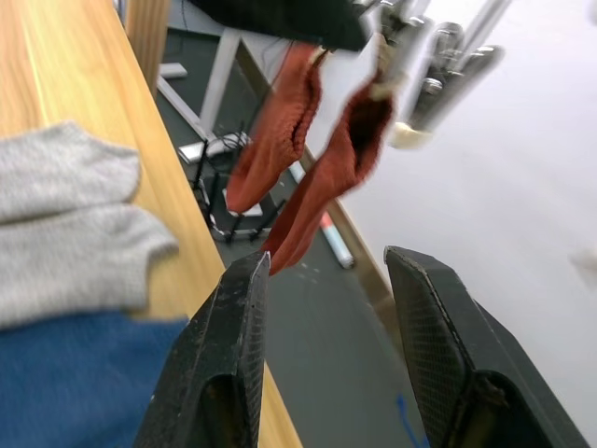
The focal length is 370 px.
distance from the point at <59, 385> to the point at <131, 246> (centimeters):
9.7
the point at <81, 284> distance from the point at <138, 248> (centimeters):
4.6
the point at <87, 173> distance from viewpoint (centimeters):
28.4
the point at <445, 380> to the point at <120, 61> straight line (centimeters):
46.1
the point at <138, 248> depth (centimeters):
26.1
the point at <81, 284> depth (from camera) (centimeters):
22.4
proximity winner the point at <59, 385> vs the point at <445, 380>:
point at <445, 380>
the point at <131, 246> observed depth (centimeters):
25.9
